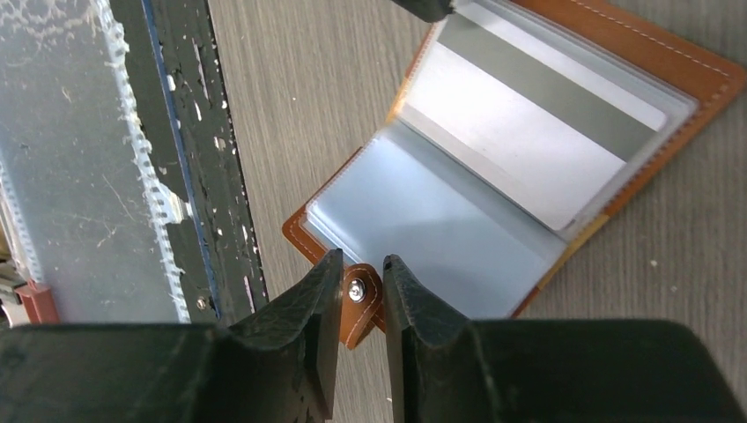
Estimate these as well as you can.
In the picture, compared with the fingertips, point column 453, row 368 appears lower.
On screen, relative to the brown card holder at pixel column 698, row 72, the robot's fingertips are lower.
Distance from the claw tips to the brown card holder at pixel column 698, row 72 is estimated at 12.7cm.
